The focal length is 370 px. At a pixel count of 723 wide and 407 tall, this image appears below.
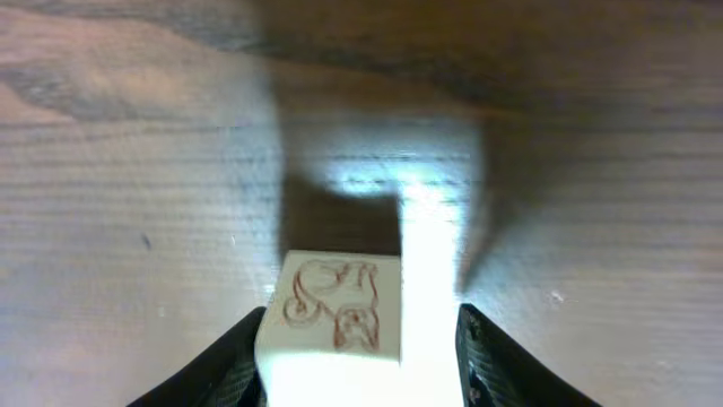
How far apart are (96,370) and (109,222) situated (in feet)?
0.296

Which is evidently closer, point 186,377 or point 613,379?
point 186,377

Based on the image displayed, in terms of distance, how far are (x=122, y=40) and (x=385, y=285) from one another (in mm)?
75

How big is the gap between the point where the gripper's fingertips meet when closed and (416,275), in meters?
0.022

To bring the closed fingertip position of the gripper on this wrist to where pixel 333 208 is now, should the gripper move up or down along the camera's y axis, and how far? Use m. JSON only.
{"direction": "up", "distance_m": 0.033}

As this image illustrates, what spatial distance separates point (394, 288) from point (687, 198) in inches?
2.57

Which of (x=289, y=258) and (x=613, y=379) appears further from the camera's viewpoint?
(x=613, y=379)

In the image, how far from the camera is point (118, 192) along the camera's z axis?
0.310 ft

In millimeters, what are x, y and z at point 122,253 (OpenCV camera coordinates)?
(-70, 15, 108)

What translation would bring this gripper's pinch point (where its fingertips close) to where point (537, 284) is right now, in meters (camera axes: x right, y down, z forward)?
(0.047, -0.013, 0.001)

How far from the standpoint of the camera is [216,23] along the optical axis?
6.8 cm

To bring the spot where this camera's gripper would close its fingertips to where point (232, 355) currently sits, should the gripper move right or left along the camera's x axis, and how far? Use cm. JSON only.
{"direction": "left", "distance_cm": 2.4}

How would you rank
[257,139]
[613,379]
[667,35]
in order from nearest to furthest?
[667,35] < [257,139] < [613,379]

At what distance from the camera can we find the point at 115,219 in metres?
0.100

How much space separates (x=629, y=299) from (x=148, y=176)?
12.7cm

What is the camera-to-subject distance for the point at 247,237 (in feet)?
0.322

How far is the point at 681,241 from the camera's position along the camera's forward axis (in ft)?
0.273

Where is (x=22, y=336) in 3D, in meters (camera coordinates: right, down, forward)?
(-0.131, 0.052, 0.142)

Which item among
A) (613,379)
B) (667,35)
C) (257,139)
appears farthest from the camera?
(613,379)

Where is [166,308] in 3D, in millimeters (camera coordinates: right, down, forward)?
(-63, 35, 120)

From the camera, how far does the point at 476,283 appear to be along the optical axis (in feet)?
0.322

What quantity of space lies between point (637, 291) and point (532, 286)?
2.6cm

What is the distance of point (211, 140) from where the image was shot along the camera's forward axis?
8.2 cm

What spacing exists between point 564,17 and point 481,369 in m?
0.066

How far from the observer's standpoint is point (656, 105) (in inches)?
2.65

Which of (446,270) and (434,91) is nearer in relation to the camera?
(434,91)

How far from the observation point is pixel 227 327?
0.122m
